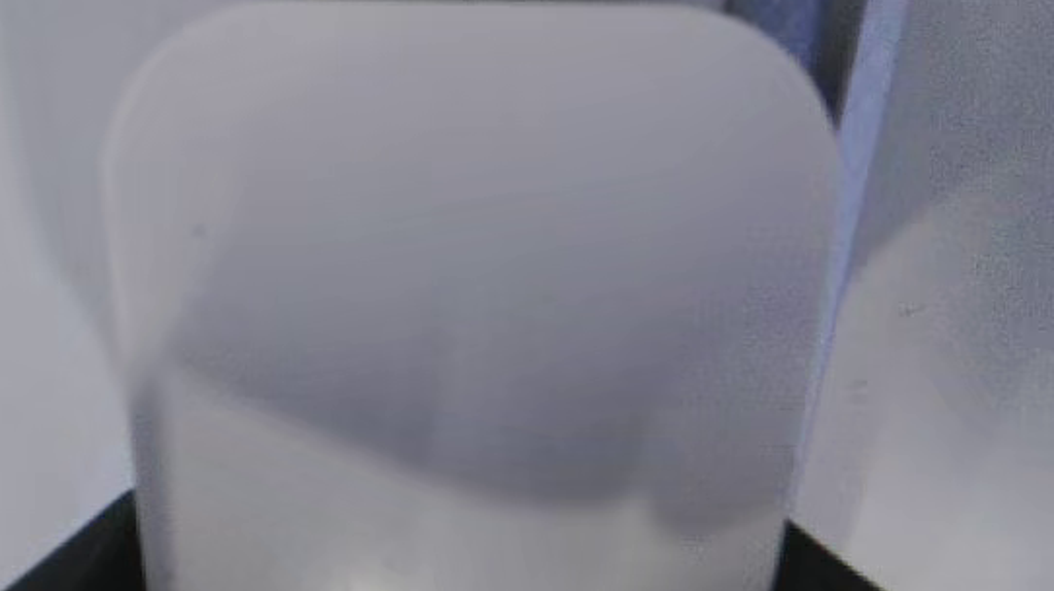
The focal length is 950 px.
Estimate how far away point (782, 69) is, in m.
0.079
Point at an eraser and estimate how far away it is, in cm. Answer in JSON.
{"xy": [471, 302], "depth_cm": 8.8}
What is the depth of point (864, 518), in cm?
14.4
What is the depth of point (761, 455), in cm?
9.2
